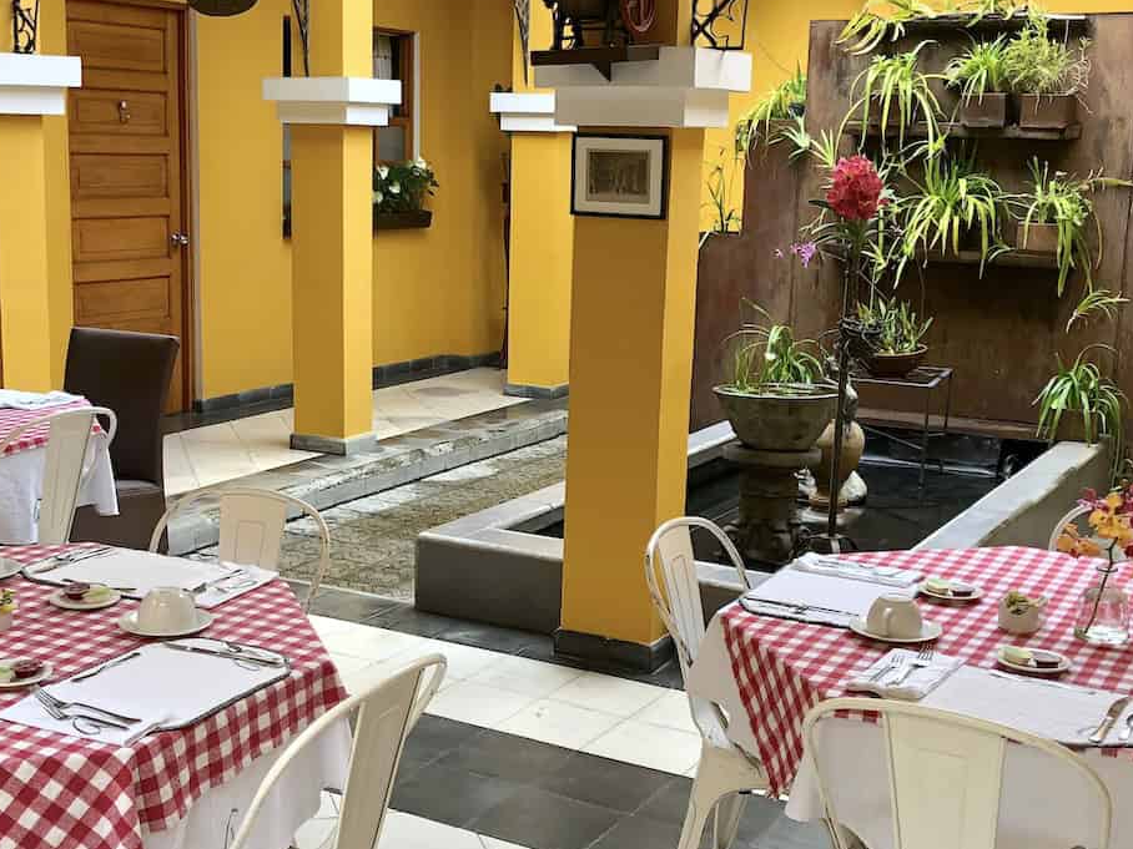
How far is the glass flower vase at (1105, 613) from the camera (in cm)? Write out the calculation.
Edge pixels: (1103, 567), (1103, 647)
True size ≈ 14.3 cm
Apparent size = 647 − 567 = 80 px
Focal length ≈ 1530 px
Depth = focal length × true size / apparent size = 1530 × 14.3 / 80 = 273.5 cm
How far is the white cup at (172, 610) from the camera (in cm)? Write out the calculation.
Edge pixels: (131, 621), (204, 621)
True size ≈ 12.6 cm
Apparent size = 204 − 131 = 73 px
Depth = focal length × true size / apparent size = 1530 × 12.6 / 73 = 264.1 cm
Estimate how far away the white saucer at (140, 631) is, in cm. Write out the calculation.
Edge pixels: (117, 622), (215, 622)
True size ≈ 16.7 cm
Apparent size = 215 − 117 = 98 px
Depth = focal length × true size / apparent size = 1530 × 16.7 / 98 = 260.7 cm
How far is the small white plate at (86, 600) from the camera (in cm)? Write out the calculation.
Edge pixels: (50, 603), (122, 596)
True size ≈ 13.0 cm
Apparent size = √((122 − 50)² + (603 − 596)²) = 72 px
Depth = focal length × true size / apparent size = 1530 × 13.0 / 72 = 276.2 cm
